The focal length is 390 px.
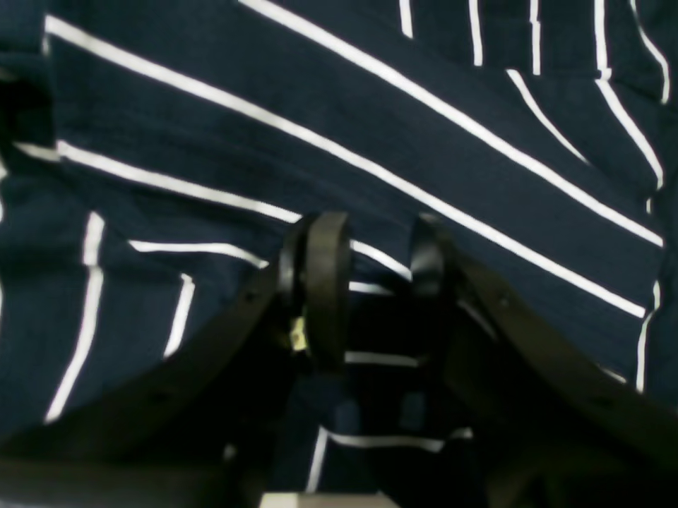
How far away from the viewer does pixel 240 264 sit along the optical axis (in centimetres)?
12.8

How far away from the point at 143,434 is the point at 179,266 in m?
0.084

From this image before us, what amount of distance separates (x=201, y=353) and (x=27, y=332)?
0.089 metres

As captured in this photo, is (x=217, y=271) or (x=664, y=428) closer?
(x=664, y=428)

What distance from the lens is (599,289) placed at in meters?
0.139

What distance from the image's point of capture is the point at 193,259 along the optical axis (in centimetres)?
12.8

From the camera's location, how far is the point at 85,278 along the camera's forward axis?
0.127m

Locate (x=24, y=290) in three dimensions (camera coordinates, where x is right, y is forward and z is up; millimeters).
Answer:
(-94, 125, -11)

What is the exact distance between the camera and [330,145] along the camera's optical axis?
132 mm

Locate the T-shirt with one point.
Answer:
(346, 106)

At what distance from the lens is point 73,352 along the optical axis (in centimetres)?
12.4

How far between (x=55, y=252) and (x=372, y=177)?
10.2cm

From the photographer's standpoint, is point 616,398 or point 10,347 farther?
point 10,347

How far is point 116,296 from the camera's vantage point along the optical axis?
12.7cm

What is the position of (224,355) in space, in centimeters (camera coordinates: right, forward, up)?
(-1.9, 6.8, -1.7)

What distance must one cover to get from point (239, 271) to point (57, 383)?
2.41 inches

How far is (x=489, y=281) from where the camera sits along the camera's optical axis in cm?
8.4
